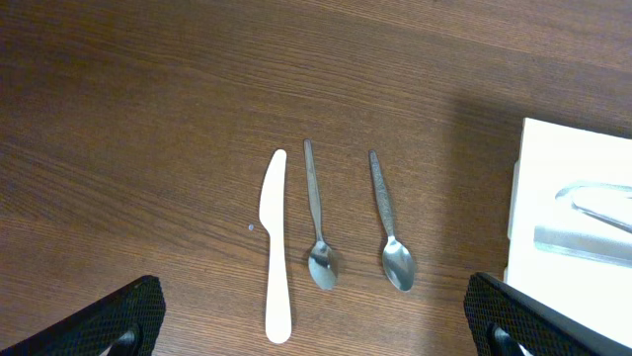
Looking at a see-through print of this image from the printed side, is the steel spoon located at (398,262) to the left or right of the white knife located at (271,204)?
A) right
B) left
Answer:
A) right
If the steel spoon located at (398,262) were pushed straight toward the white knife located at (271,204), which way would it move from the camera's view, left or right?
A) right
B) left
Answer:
B) left
